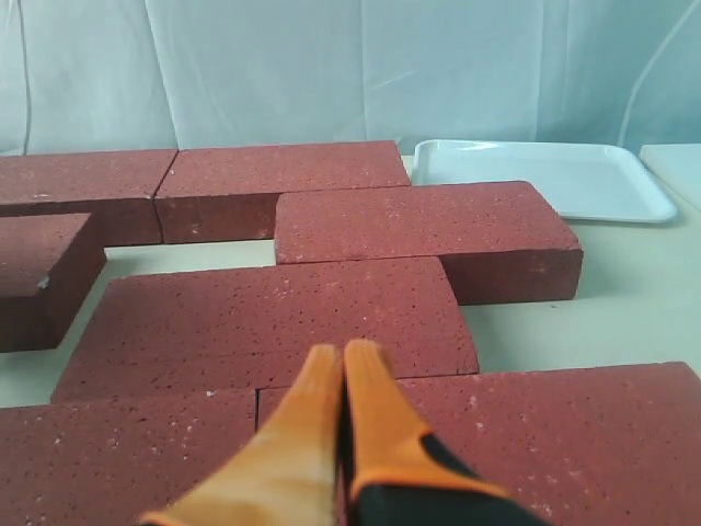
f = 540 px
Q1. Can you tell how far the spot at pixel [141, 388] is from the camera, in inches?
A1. 11.7 inches

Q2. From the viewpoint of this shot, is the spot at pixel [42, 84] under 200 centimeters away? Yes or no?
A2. Yes

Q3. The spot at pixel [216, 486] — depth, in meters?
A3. 0.066 meters

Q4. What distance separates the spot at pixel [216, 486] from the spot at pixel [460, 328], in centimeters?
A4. 27.9 centimeters

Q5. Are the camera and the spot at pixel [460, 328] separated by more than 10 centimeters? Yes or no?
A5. Yes

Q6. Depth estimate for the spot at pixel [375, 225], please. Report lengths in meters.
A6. 0.442 meters

